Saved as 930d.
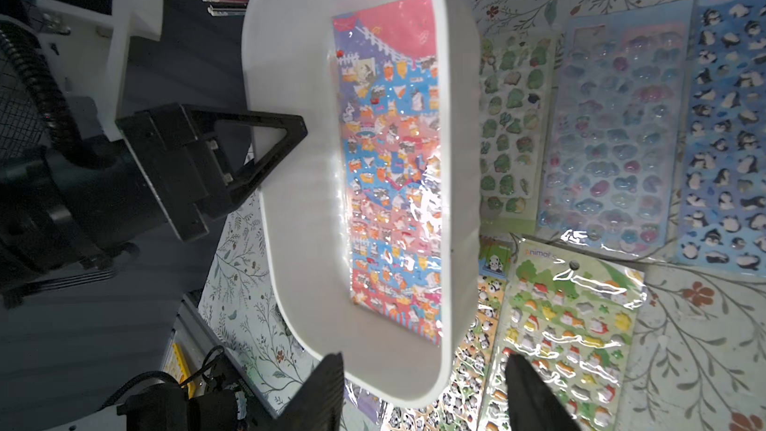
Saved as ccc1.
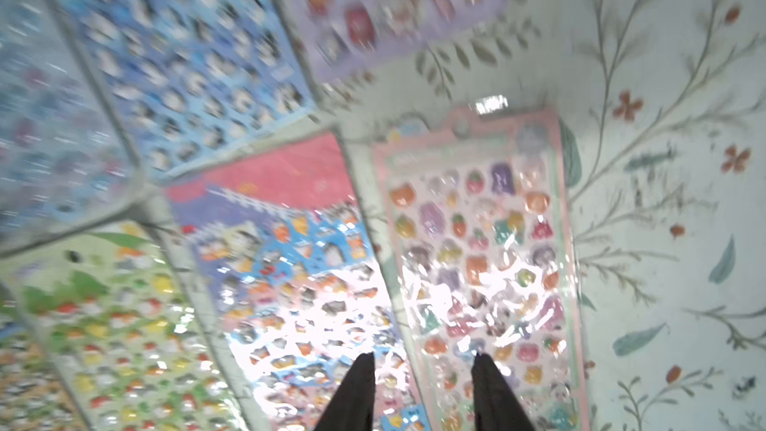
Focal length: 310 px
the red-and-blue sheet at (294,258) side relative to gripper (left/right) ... left
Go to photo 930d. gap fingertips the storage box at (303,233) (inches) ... 7
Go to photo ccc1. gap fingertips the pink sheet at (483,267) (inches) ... 3
